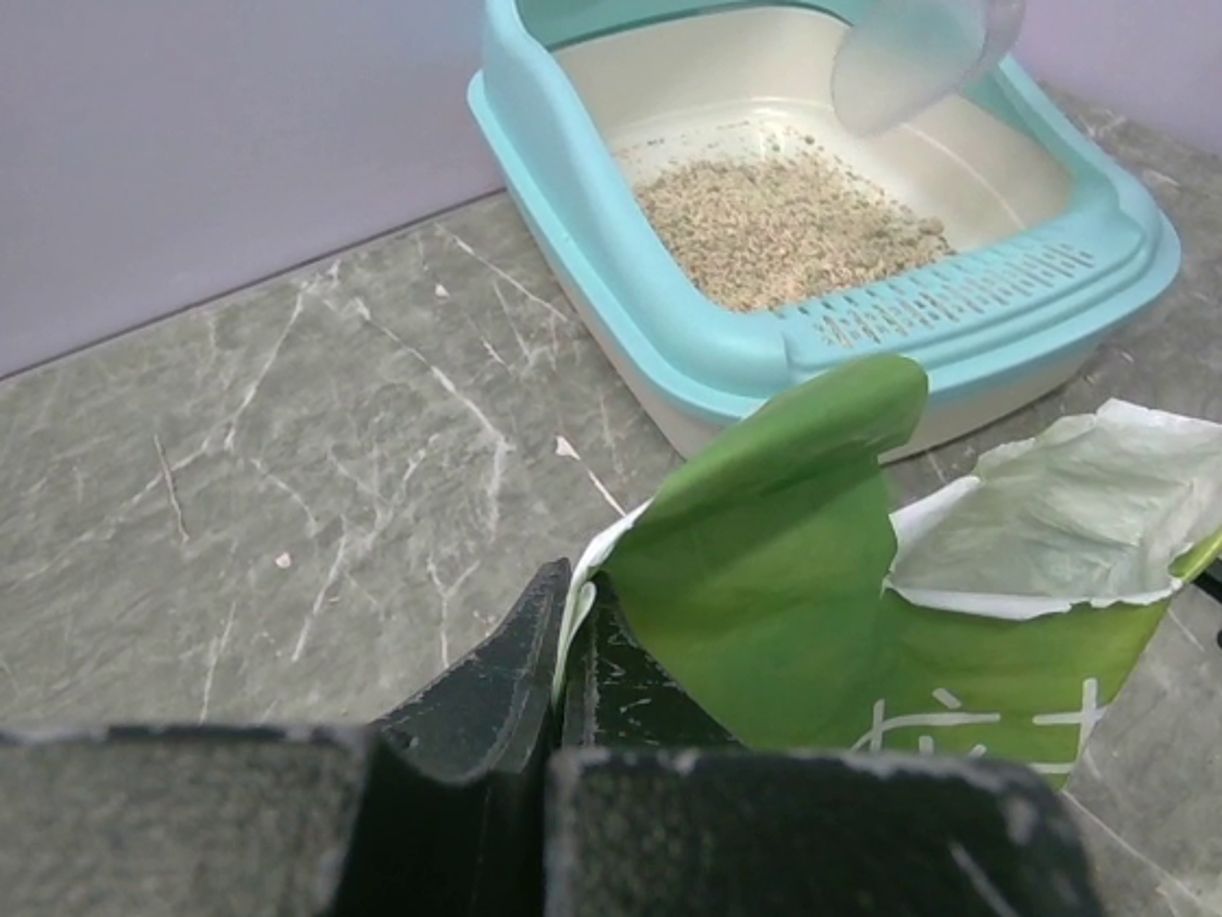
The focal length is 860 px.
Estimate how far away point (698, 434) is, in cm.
45.9
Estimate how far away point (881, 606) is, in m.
0.177
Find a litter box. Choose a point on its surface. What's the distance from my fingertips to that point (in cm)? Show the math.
Where the fingertips would meet: at (579, 586), depth ≈ 14.9 cm
Litter box: at (628, 66), depth ≈ 72.6 cm
Forward = object depth - fingertip depth = 72.6 - 14.9 = 57.7 cm
Right of the fingertips ≈ 1.9 cm
Down from the fingertips ≈ -37.6 cm
Distance = sqrt(forward^2 + right^2 + down^2) = sqrt(57.7^2 + 1.9^2 + (-37.6)^2) = 68.9 cm
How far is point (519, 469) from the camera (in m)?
0.523
